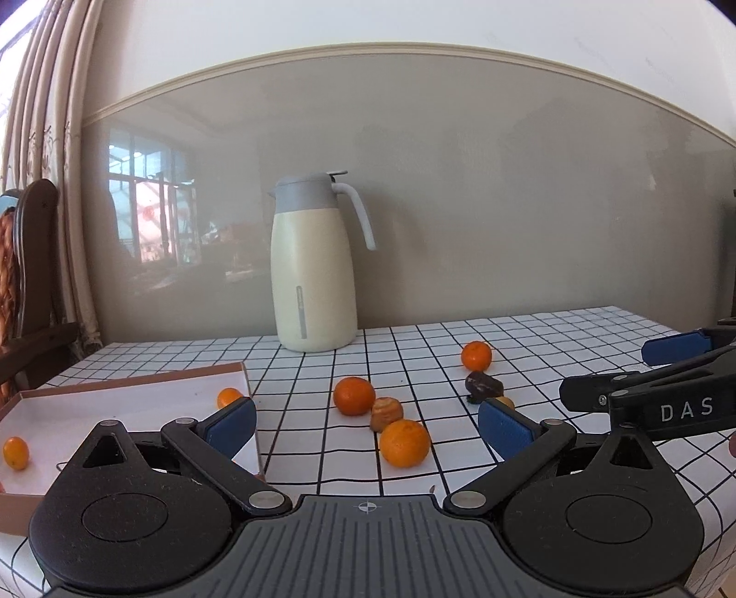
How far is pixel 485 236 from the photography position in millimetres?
630

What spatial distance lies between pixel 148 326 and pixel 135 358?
0.501 feet

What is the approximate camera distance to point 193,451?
0.246 feet

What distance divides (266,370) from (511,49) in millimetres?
821

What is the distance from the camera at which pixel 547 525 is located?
1.93 inches

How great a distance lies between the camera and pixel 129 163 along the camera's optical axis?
56.3 centimetres

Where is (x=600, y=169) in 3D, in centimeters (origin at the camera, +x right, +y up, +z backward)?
(53.0, 33.9, -59.8)

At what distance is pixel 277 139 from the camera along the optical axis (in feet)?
1.885

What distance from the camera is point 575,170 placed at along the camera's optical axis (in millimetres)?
599

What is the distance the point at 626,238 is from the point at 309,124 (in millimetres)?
751

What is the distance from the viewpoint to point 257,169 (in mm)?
587

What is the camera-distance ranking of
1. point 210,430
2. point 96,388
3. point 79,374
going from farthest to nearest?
point 79,374 → point 96,388 → point 210,430

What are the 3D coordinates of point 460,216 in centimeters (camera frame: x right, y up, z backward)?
(17.6, 19.2, -62.0)

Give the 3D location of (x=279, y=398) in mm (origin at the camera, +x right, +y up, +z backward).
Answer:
(-102, -94, -387)

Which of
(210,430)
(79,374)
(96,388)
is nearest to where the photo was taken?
(210,430)

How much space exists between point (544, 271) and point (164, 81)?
3.034 ft

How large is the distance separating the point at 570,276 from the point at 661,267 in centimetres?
33.9

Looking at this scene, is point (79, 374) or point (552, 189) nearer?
point (79, 374)

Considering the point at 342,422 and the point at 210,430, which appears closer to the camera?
the point at 210,430

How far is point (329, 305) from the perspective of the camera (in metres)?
0.511

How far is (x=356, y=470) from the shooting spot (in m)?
0.256

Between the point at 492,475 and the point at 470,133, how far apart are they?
0.669 m

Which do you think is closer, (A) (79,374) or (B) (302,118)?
(A) (79,374)
